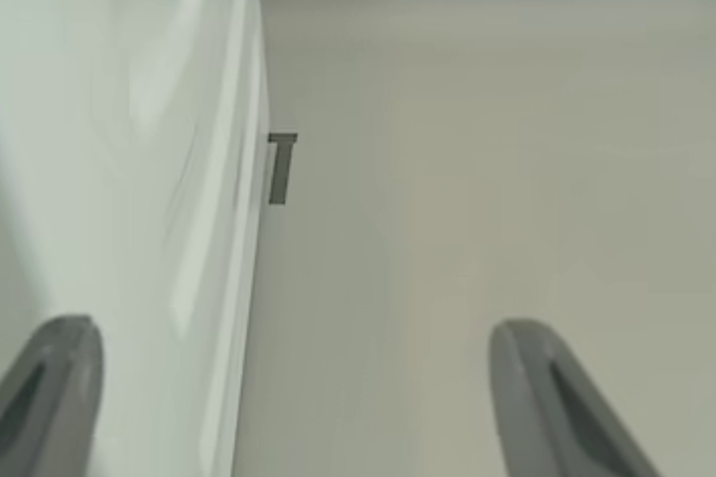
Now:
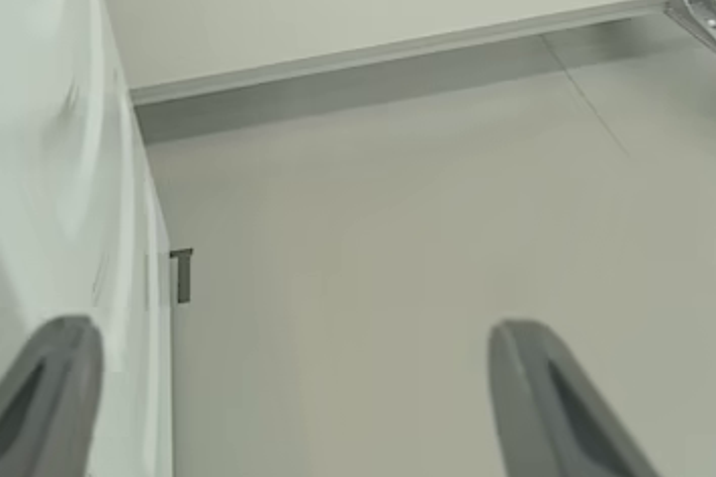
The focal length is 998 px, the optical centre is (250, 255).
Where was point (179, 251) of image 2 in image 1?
[279, 135]
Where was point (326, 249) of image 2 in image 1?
[464, 166]
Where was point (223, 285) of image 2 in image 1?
[327, 192]
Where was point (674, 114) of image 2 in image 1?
out of view
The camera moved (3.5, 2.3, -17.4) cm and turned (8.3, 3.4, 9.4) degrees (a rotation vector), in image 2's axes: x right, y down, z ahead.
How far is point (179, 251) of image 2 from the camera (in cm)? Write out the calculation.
Same point in image 1: (279, 135)
Lens distortion: small
With the camera's turn undone = (279, 135) rotated by (-8.3, -3.4, -9.4) degrees = (212, 281)
Parallax in x = 212 − 179 = 33 px
Pixels from centre = 212 − 250 = -38 px
Depth = (focal length × move right − pixels from centre × move ahead) / parallax = (998 × 3.5 − (-38) × (-17.4)) / 33 = (3493 − 661.2) / 33 = 2831.8 / 33 = 85.8 cm
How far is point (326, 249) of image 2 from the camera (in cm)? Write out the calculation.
Same point in image 1: (464, 166)
Lens distortion: small
With the camera's turn undone = (464, 166) rotated by (-8.3, -3.4, -9.4) degrees = (397, 282)
Parallax in x = 397 − 326 = 71 px
Pixels from centre = 397 − 250 = 147 px
Depth = (focal length × move right − pixels from centre × move ahead) / parallax = (998 × 3.5 − 147 × (-17.4)) / 71 = (3493 − (-2557.8)) / 71 = 6050.8 / 71 = 85.2 cm
